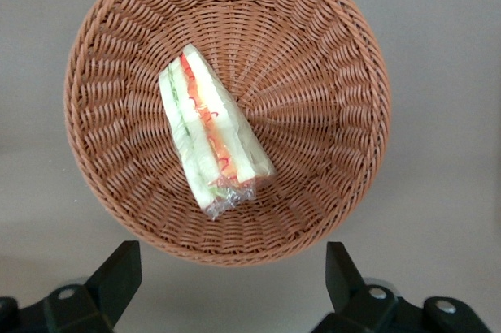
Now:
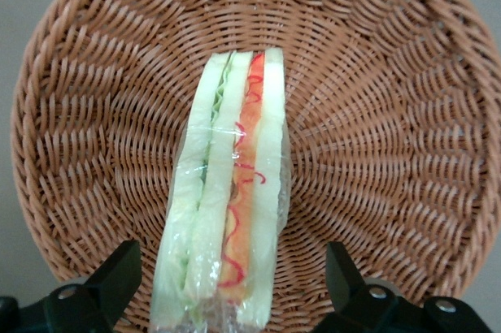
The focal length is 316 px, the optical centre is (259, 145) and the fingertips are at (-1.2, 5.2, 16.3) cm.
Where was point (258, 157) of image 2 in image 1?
[208, 105]
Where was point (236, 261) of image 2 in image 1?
[224, 157]
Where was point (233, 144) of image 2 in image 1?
[193, 108]
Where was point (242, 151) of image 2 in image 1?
[199, 108]
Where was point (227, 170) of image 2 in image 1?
[198, 123]
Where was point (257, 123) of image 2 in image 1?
[197, 89]
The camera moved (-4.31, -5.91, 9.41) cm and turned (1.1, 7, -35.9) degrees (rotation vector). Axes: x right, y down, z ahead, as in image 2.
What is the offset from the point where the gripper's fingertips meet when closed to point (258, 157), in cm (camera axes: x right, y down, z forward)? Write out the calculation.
In image 1: (208, 105)
Lens distortion: small
Without the rotation = (208, 105) rotated by (-1.1, -7, 35.9) degrees = (203, 75)
Parallax in y = 75 - 157 = -82 px
Pixels from centre = 75 - 145 = -70 px
Depth = (focal length * move down - pixels from centre * move ahead) / parallax = (316 * (-5.91) - (-70) * 9.41) / (-82) = (-1867.56 - (-658.7)) / (-82) = -1208.86 / (-82) = 14.7 cm
Right of the camera = (x - centre x) * depth / focal length = (258 - 259) * 14.7 / 316 = 0.0 cm
Down from the camera = (y - centre y) * depth / focal length = (157 - 145) * 14.7 / 316 = 0.6 cm
Offset = (right, down, depth) - fingertips = (0.0, 0.6, 14.7) - (-1.2, 5.2, 16.3) = (1.2, -4.6, -1.6) cm
Between the fingers? no
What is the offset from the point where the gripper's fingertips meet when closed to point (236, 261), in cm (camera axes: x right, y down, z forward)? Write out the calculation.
In image 1: (224, 157)
Lens distortion: small
Without the rotation = (224, 157) rotated by (-1.1, -7, 35.9) degrees = (184, 128)
Parallax in y = 128 - 261 = -133 px
Pixels from centre = 128 - 145 = -17 px
Depth = (focal length * move down - pixels from centre * move ahead) / parallax = (316 * (-5.91) - (-17) * 9.41) / (-133) = (-1867.56 - (-159.97)) / (-133) = -1707.59 / (-133) = 12.8 cm
Right of the camera = (x - centre x) * depth / focal length = (236 - 259) * 12.8 / 316 = -0.9 cm
Down from the camera = (y - centre y) * depth / focal length = (261 - 145) * 12.8 / 316 = 4.7 cm
Offset = (right, down, depth) - fingertips = (-0.9, 4.7, 12.8) - (-1.2, 5.2, 16.3) = (0.3, -0.5, -3.5) cm
Between the fingers? maybe
